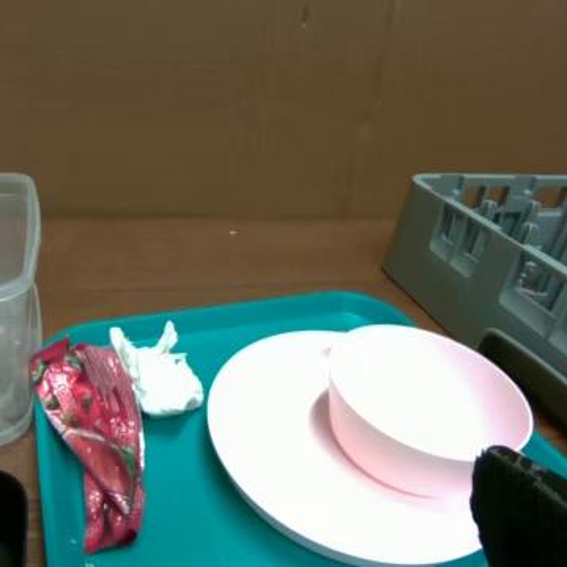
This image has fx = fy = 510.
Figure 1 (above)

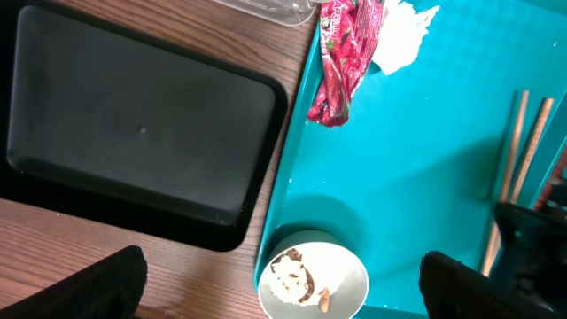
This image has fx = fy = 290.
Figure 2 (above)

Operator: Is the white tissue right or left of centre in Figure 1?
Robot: left
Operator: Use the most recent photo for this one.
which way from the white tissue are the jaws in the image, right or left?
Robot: left
